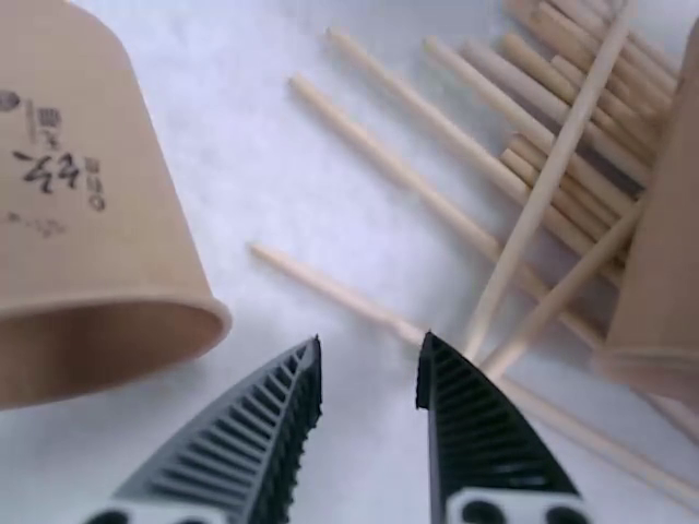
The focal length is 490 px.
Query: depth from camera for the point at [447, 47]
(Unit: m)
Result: approx. 0.159 metres
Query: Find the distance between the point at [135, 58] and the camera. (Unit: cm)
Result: approx. 16.8 centimetres
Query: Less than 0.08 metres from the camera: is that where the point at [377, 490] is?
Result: no
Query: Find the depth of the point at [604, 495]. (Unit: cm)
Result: approx. 13.1 centimetres
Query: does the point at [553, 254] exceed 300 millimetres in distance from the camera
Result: no
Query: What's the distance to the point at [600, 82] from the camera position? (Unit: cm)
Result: approx. 14.8 centimetres
